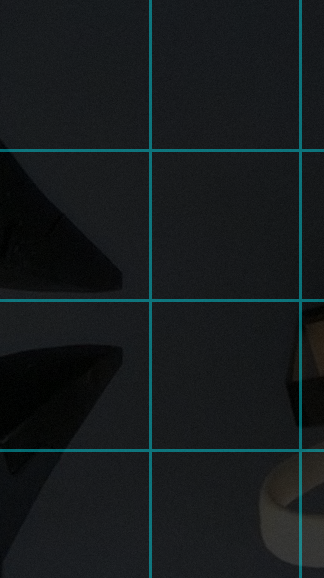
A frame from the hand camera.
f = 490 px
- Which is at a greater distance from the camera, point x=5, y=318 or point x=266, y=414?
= point x=5, y=318
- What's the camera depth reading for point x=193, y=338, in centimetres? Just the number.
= 29.5
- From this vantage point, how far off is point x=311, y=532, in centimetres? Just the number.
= 14.5
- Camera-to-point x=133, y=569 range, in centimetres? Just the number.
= 31.5
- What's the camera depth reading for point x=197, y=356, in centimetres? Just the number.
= 29.5
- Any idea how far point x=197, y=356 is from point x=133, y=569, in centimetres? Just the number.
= 14.9
